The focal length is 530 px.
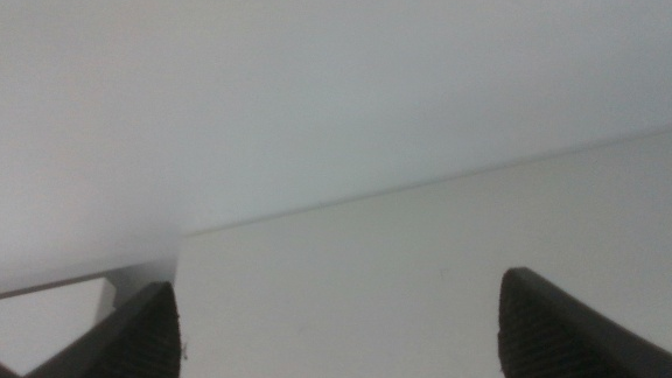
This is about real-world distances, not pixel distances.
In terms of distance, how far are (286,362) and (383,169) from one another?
243mm

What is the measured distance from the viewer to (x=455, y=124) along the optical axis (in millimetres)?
587

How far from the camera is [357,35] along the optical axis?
50.5cm

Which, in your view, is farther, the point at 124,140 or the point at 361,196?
the point at 361,196

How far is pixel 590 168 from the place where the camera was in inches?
23.60

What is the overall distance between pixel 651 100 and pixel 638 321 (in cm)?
25.8

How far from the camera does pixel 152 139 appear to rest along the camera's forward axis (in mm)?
564

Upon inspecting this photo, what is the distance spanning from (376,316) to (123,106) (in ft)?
1.087

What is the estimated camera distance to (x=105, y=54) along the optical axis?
495mm

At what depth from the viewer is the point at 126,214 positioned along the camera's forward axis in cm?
63.7

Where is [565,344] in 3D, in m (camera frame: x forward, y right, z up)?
(0.093, 0.040, -0.027)

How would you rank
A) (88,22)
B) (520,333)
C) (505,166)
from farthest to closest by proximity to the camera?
(505,166) > (88,22) > (520,333)

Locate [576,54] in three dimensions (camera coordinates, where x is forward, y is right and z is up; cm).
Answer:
(54.1, 24.4, 13.7)

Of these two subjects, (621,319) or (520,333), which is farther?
(621,319)

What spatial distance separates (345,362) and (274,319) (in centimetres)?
9.3

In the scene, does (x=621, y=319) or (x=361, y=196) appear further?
(x=361, y=196)

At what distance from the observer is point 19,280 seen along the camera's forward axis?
2.304ft

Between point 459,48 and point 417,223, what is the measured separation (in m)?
0.194

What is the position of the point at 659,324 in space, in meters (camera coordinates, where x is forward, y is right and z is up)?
(0.461, 0.277, -0.116)

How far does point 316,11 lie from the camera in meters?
0.485

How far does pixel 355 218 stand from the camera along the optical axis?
0.622 m

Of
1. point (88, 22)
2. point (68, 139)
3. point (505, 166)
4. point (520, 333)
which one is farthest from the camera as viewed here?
point (505, 166)

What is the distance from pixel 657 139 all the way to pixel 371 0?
37.2 centimetres
